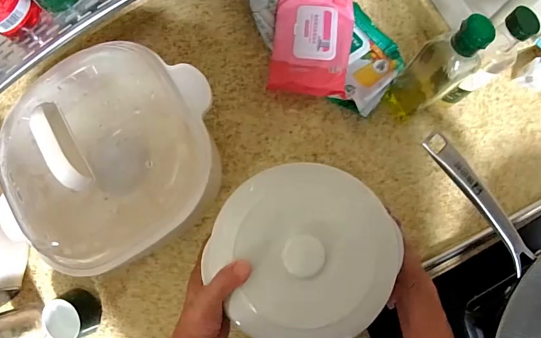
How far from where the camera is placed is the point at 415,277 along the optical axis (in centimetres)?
46.0

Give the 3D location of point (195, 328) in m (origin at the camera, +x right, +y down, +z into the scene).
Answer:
(-0.079, 0.167, 0.390)

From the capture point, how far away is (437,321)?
426mm

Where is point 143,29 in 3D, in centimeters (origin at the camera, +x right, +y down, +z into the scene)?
(-20.2, -24.5, 62.3)

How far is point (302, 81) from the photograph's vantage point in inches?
21.65

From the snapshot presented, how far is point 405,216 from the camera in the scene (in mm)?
567

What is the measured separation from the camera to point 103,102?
1.458 feet

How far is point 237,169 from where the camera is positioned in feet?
1.91

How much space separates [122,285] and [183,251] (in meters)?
0.12

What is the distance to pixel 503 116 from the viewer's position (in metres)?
0.59

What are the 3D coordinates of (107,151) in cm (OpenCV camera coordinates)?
(-18.6, -2.7, 43.4)

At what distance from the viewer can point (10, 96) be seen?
568mm

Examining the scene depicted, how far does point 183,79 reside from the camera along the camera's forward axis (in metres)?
0.45
